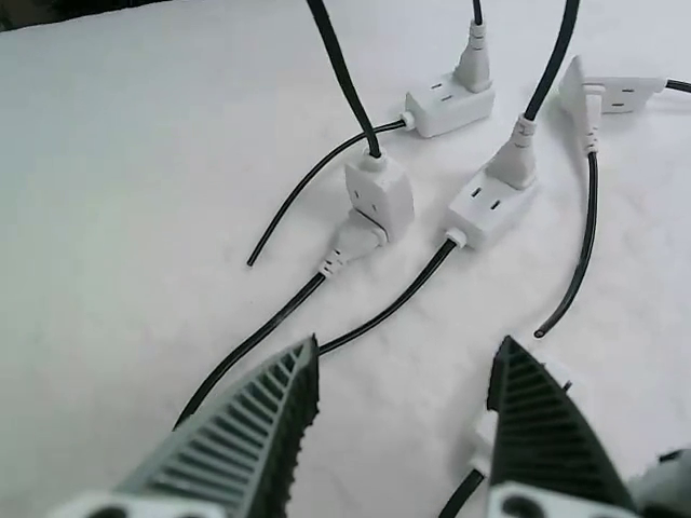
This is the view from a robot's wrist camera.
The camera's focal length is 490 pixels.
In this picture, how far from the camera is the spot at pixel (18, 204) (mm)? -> 251 mm
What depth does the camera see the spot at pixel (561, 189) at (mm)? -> 237 mm
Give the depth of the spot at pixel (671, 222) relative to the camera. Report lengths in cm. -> 22.7 cm
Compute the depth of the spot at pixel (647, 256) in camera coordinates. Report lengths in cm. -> 22.1 cm
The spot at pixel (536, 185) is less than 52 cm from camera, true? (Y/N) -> Y
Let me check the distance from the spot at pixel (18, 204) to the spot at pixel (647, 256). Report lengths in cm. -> 30.3 cm
